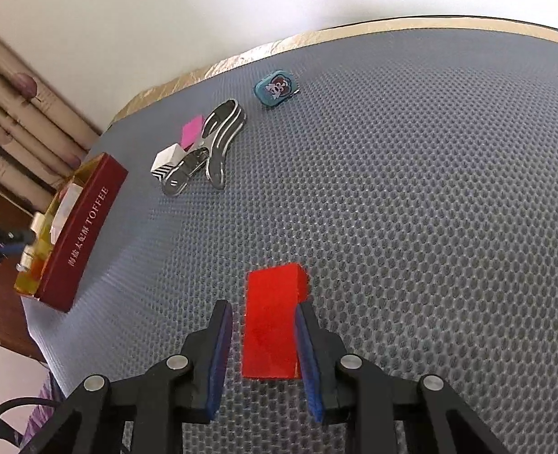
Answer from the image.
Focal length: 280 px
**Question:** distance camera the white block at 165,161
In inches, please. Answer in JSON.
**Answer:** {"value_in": 12.2}

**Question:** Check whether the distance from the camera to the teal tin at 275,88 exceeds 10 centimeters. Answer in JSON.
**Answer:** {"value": true}

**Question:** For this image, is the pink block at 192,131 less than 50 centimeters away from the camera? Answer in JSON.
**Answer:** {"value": true}

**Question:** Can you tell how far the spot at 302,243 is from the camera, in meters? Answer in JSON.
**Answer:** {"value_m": 0.209}

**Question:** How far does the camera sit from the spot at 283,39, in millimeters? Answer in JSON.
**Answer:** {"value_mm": 429}

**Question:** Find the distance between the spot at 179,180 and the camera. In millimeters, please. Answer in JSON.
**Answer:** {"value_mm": 314}

